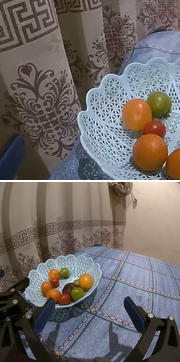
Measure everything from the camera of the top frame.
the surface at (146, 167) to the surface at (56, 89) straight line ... 5.1 inches
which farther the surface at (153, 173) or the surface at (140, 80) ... the surface at (140, 80)
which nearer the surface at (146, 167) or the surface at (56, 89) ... the surface at (146, 167)
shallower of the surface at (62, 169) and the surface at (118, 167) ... the surface at (118, 167)
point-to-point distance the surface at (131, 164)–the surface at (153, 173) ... 1.1 inches
